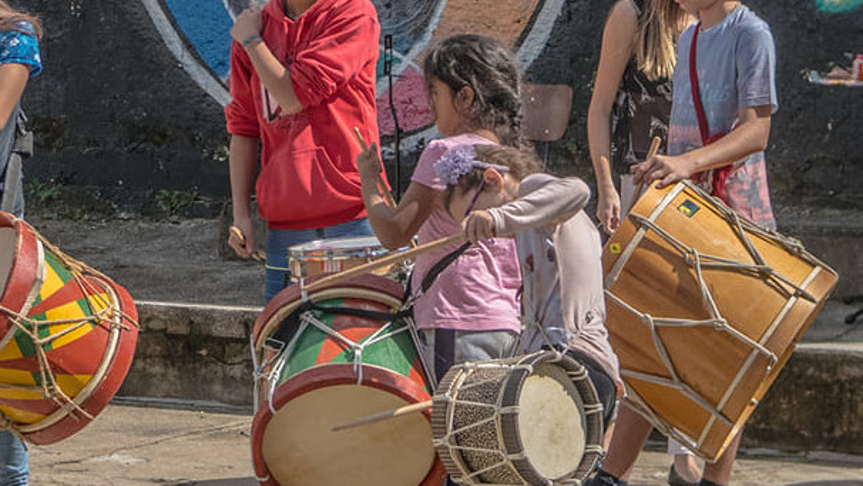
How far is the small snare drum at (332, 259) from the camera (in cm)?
848.7
